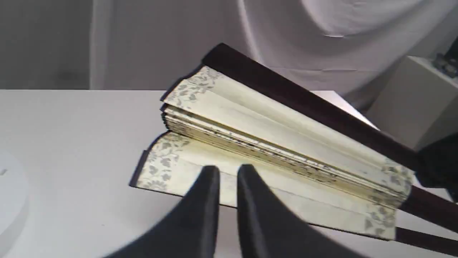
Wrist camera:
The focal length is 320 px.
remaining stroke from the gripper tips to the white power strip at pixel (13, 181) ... 146mm
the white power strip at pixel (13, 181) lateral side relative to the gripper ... left
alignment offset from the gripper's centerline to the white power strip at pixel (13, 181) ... 188mm left, 88mm down
